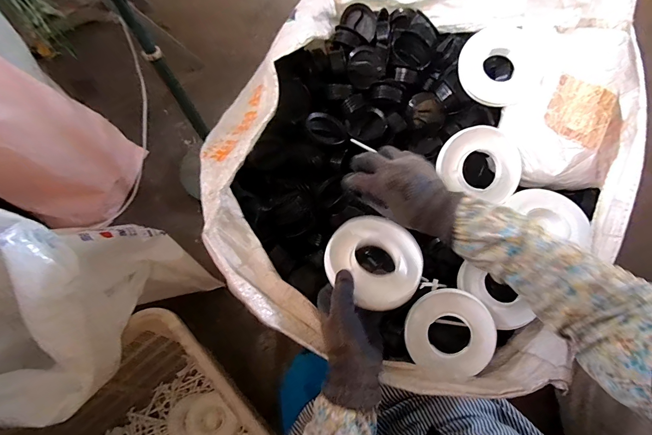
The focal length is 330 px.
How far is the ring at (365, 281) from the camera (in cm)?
44.8
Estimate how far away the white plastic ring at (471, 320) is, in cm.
46.9
